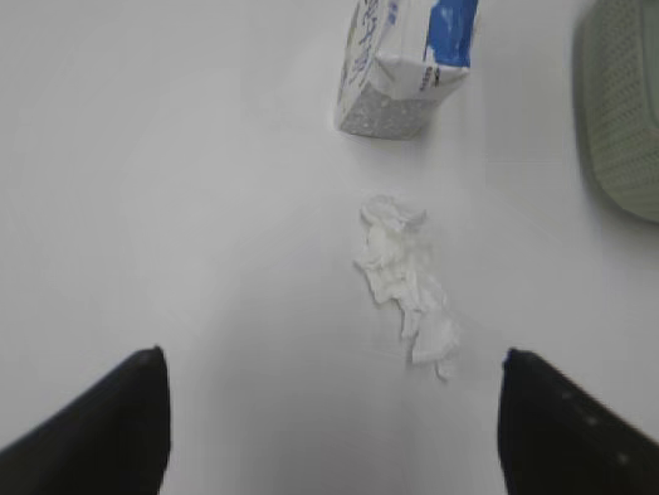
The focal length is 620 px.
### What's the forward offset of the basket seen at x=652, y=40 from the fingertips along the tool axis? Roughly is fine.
17 centimeters

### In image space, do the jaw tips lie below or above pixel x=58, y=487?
above

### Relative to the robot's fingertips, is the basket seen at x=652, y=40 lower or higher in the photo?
higher

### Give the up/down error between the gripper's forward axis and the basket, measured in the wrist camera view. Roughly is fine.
up by 6 centimeters

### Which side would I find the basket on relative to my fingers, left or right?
right

